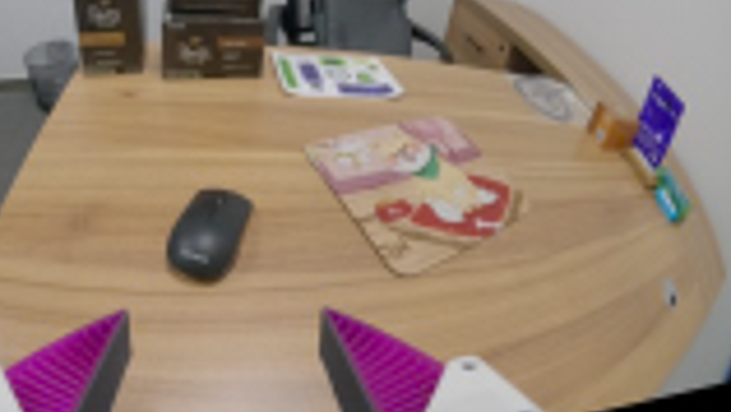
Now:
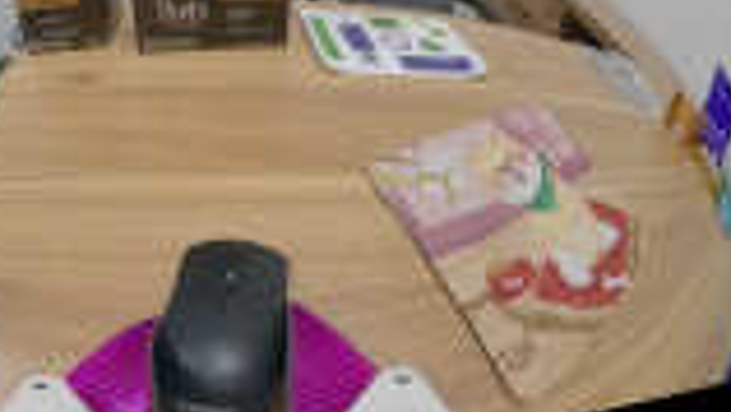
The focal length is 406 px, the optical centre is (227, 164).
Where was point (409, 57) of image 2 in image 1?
[345, 85]
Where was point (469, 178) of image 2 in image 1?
[371, 156]
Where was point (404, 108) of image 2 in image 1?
[334, 117]
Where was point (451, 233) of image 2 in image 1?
[353, 183]
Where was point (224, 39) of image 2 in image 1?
[220, 72]
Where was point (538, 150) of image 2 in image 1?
[431, 143]
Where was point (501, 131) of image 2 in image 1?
[403, 131]
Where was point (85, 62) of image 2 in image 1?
[128, 83]
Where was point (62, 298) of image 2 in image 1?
[130, 208]
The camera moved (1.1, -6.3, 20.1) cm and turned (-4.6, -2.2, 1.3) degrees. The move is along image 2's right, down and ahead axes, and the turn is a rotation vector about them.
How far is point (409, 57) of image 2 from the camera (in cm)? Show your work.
Match in image 1: (345, 85)
Lens distortion: too large to triangulate
Depth: about 38.5 cm
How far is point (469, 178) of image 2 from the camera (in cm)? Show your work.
Match in image 1: (371, 156)
Lens distortion: too large to triangulate
Depth: about 26.7 cm
